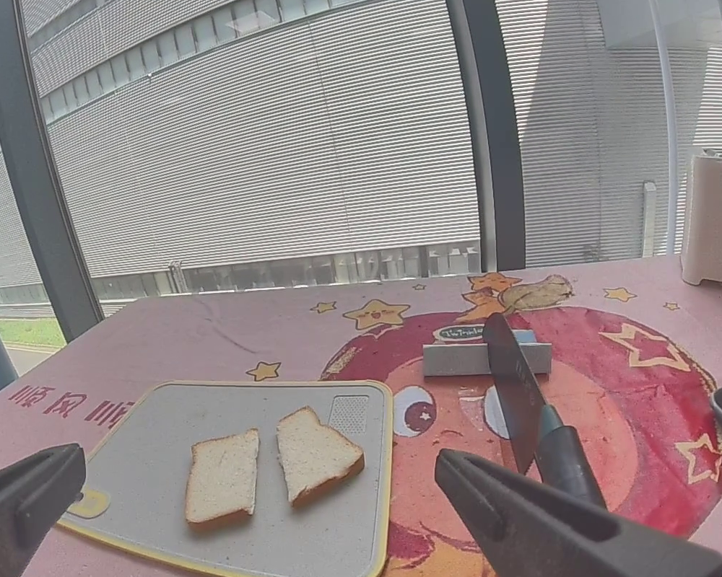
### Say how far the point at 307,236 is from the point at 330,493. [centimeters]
86.2 cm

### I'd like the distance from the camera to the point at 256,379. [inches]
14.9 in

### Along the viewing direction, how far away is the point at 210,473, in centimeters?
23.8 cm

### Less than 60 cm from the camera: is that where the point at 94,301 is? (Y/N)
N

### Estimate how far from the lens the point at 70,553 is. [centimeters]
17.5 cm

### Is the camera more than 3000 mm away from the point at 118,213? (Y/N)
N

